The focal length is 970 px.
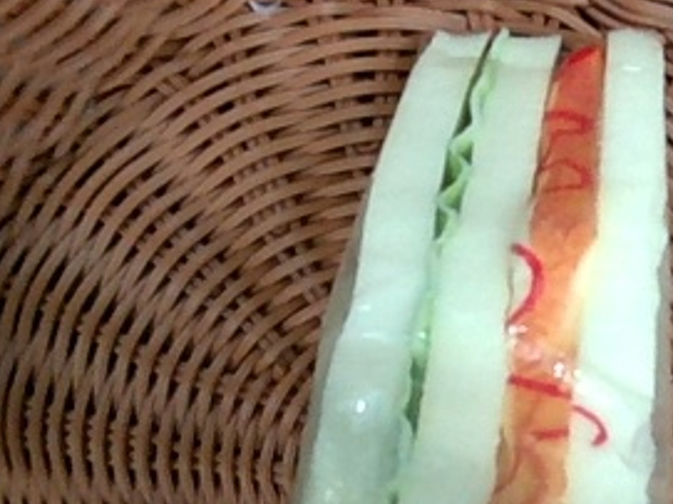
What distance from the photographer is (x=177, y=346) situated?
0.224 metres

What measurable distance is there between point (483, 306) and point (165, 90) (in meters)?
0.101

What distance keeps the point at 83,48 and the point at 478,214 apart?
94mm

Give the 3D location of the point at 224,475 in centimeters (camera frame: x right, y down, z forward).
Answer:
(-2.5, 5.1, 22.5)

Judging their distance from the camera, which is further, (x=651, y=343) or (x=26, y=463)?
(x=26, y=463)

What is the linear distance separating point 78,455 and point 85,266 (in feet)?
0.140

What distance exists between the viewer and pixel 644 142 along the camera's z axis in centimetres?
16.6

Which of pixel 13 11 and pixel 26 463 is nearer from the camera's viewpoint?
pixel 13 11

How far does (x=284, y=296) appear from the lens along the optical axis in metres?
0.221

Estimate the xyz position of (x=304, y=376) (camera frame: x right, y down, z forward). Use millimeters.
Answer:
(-7, 29, 225)

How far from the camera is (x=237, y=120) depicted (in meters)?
0.217

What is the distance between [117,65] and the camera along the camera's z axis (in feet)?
0.703

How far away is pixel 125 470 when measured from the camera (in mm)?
228

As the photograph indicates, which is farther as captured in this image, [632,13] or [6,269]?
[6,269]

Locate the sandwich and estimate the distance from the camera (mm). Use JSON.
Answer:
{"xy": [490, 463], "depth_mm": 132}

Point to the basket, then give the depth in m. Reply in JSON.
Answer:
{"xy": [31, 261], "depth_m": 0.223}

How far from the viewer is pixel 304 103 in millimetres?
214

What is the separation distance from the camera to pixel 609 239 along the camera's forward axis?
0.501 ft

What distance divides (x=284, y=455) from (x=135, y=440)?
33mm
